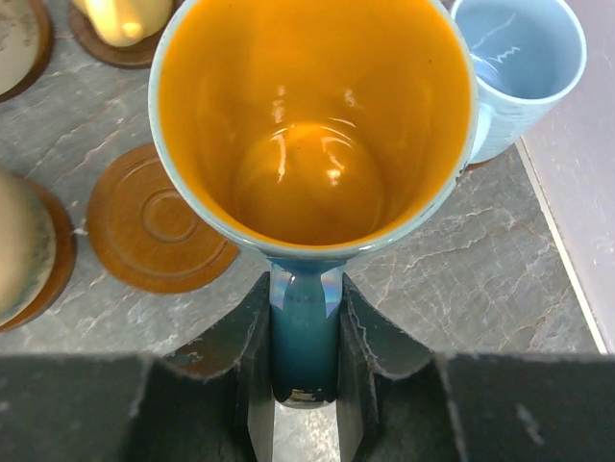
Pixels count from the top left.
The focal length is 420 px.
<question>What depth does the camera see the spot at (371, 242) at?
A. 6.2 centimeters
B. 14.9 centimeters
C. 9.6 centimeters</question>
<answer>C.</answer>
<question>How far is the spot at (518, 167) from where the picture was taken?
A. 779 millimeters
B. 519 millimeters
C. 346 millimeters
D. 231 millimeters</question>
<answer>C.</answer>
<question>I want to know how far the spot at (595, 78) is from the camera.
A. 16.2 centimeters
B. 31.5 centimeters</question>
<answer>B.</answer>
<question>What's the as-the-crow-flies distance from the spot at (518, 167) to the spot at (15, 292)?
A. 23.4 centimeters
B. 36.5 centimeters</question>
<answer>B.</answer>
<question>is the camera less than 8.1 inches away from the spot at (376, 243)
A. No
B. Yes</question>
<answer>B.</answer>
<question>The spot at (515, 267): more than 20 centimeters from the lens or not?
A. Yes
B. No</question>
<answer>A.</answer>
